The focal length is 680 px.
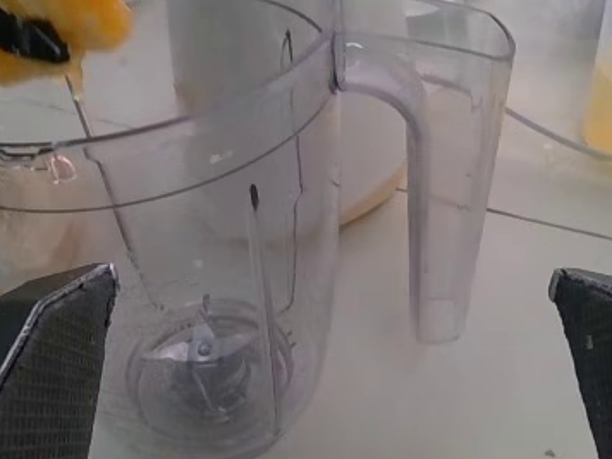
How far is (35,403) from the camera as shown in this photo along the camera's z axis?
0.069 meters

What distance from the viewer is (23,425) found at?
65 millimetres

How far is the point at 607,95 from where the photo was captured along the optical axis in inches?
15.20

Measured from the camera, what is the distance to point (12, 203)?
15.9 centimetres

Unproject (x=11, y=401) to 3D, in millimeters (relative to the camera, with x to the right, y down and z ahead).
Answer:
(-28, 17, 63)

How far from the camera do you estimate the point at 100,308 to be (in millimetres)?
93

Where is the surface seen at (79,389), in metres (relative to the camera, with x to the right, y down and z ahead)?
(-0.029, 0.020, 0.084)

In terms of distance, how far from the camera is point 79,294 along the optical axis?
0.086m

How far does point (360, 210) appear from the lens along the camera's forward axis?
37.4 centimetres

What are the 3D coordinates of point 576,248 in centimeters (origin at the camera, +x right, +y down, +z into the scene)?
(13.6, 1.0, 34.8)

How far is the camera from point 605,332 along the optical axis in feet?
0.290

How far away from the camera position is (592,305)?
0.092 meters
